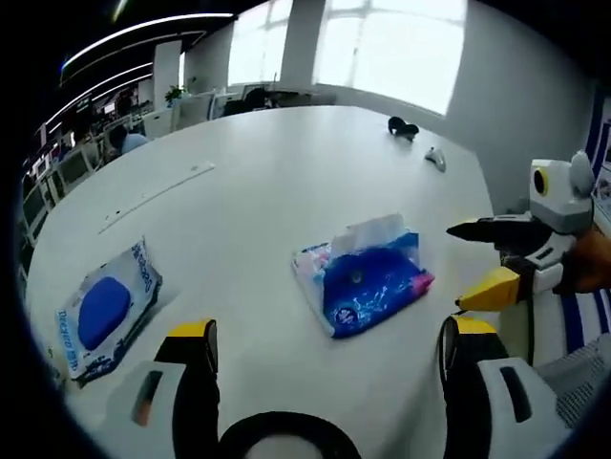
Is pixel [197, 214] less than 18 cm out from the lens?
no
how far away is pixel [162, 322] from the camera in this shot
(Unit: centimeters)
13.9 cm
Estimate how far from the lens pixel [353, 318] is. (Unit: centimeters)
16.9 cm
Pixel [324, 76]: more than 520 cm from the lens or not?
no
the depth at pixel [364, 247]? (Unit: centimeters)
19.1 cm
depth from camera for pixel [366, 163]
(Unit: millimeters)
460 mm
